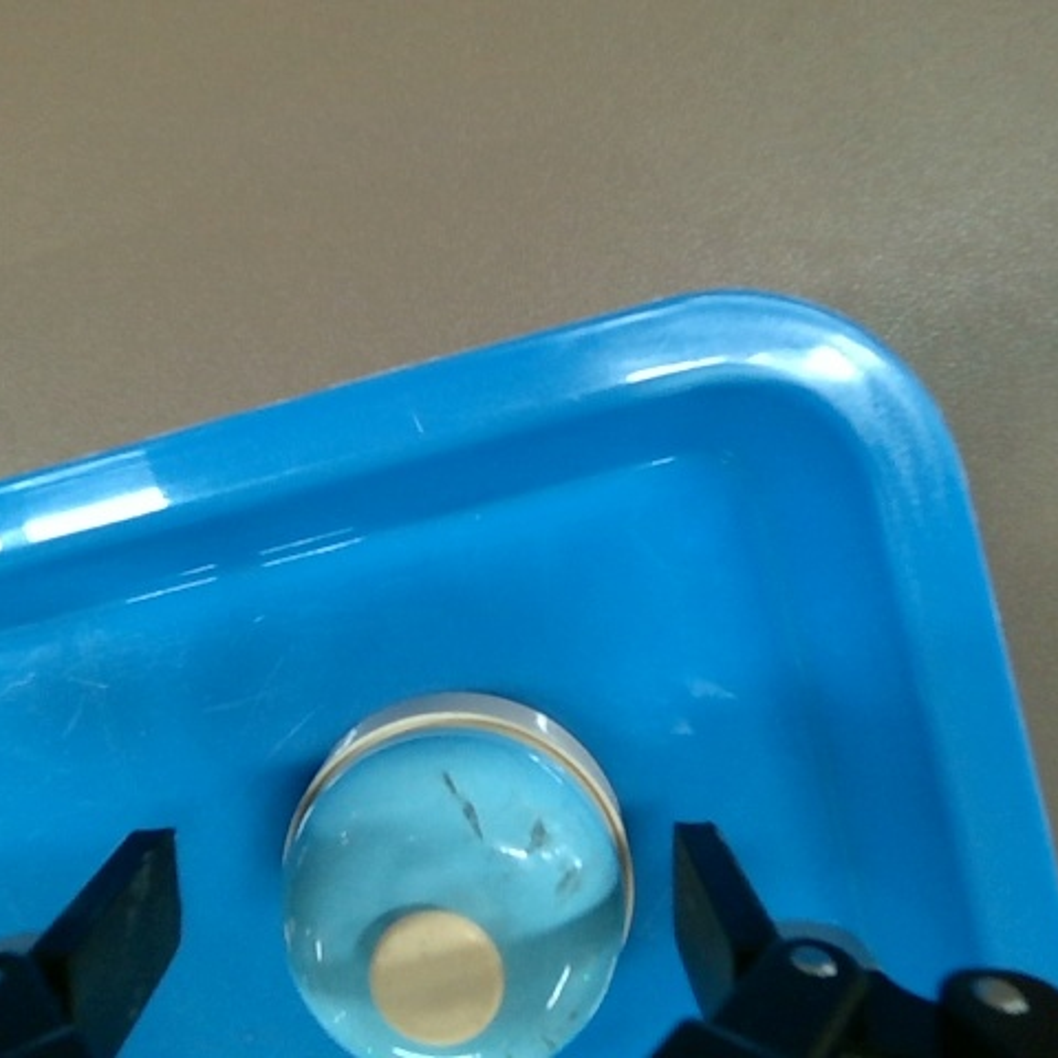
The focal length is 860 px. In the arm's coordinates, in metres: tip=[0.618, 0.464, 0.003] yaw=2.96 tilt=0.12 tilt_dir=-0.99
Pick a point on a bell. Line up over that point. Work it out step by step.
Bell: at (457, 878)
Where the gripper would land: (424, 842)
Error right in the picture ≈ 0.010 m
Error up in the picture ≈ 0.008 m (measured in the arm's xy plane; from this camera angle, the point appears below the landing spot)
Picture right, in the arm's axes = (cos(yaw), sin(yaw)) = (cos(2.96), sin(2.96)) = (-0.984, 0.181)
Picture up, in the arm's axes = (-sin(yaw), cos(yaw)) = (-0.181, -0.984)
Move = error right × picture right + error up × picture up = 0.010 × (-0.984, 0.181) + 0.008 × (-0.181, -0.984) = (-0.011, -0.006) m
Goal = tip + move = (0.618, 0.464) + (-0.011, -0.006) = (0.607, 0.458) m
Length of the move = √((-0.011)² + (-0.006)²) = 0.013 m
Lined up already (within 0.02 m)? 0.013 < 0.02, so yes
